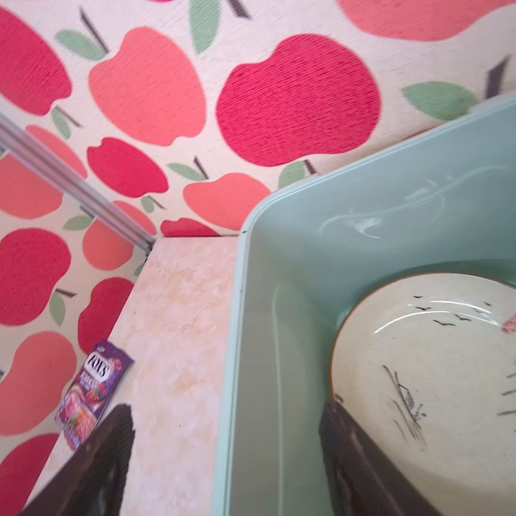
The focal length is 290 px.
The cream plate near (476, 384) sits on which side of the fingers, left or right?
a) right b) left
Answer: a)
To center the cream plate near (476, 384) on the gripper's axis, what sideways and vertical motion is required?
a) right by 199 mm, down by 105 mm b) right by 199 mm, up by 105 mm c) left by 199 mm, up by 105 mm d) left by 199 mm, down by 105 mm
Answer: a)
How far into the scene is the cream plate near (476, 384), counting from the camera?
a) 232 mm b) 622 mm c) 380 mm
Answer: a)
